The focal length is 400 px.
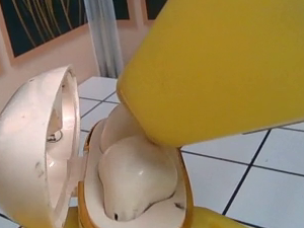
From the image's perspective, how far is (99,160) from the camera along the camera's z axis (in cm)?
7.9

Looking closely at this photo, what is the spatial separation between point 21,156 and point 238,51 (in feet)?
0.12

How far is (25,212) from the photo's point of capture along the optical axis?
0.07m

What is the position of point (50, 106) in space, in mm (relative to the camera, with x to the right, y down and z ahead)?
(-19, -2, 74)

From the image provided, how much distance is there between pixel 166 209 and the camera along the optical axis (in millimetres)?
75

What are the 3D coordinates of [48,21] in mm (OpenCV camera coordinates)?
(-192, -170, 719)

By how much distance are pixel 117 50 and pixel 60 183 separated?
79.3 cm

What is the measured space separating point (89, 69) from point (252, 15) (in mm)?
810

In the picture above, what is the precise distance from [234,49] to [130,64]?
0.060ft

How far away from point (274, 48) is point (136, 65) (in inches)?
0.86

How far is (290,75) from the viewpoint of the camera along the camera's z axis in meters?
0.05

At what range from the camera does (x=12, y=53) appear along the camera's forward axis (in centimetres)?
65.8

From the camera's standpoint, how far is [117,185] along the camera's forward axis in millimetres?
73

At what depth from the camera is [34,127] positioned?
6.8 cm

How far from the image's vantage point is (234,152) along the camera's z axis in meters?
0.54

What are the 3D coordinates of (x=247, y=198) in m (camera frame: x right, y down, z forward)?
(0.106, 0.093, 0.460)

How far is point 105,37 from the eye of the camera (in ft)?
2.75
